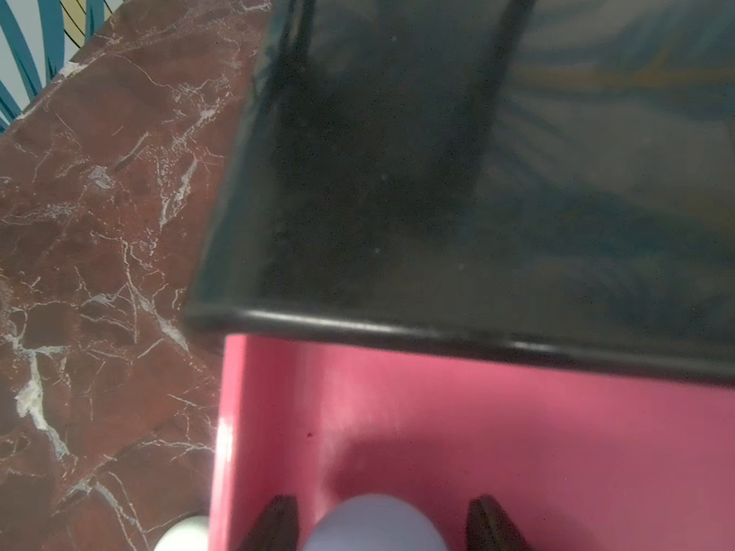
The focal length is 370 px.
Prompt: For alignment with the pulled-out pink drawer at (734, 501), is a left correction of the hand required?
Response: no

